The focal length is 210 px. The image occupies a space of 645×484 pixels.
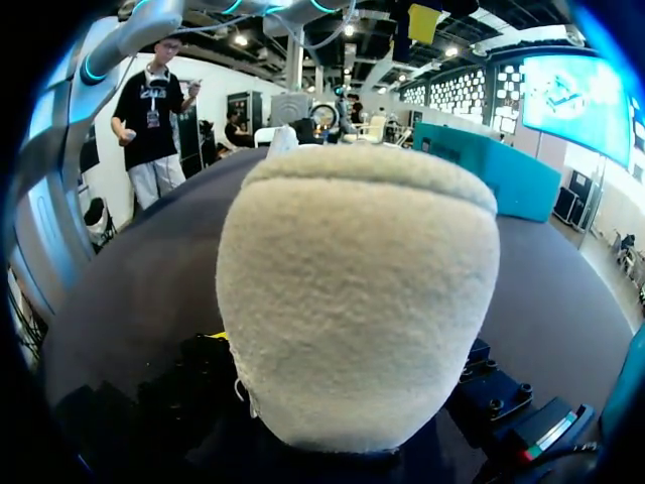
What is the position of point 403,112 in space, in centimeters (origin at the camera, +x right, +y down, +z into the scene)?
(196.1, -397.2, 508.8)

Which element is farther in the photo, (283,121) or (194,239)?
(283,121)

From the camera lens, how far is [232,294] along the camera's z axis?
0.048m

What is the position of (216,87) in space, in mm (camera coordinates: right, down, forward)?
(-2312, -3086, 2696)

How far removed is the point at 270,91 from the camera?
13.855ft

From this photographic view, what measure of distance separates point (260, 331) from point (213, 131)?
12.505ft

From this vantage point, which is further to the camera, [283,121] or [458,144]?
[283,121]

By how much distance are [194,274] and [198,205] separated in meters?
0.191

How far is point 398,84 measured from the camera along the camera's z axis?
4.964m

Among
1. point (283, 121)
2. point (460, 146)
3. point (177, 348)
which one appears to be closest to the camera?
point (177, 348)

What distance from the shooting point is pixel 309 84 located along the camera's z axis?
4959 mm

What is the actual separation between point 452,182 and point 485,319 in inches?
6.45

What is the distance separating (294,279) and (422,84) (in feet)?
24.512

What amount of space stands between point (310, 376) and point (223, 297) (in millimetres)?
30

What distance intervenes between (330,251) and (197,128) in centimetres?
338.2

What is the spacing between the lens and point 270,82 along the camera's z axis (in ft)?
14.015

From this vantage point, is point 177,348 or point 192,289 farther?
point 192,289

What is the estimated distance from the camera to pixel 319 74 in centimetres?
478.2

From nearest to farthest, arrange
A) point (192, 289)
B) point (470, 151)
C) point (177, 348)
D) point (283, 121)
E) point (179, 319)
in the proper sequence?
point (177, 348), point (179, 319), point (192, 289), point (470, 151), point (283, 121)

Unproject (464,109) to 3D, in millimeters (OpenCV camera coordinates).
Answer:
(3810, -4146, 4491)

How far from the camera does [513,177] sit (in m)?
0.286

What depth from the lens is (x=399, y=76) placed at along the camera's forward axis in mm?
4795

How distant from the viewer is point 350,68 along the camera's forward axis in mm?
4808
